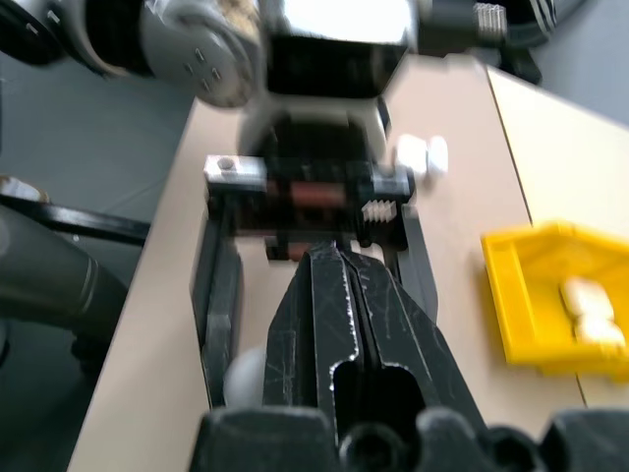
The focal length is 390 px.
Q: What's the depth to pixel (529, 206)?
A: 44.6 cm
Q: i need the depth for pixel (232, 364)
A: 10.1 cm
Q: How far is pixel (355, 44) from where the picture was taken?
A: 9.0 cm
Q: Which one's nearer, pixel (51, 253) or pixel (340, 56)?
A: Pixel (340, 56)
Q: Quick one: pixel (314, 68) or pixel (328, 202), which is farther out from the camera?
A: Pixel (328, 202)
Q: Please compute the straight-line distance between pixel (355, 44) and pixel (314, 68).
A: 1.3 cm
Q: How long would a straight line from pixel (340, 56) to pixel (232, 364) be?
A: 8.2 cm
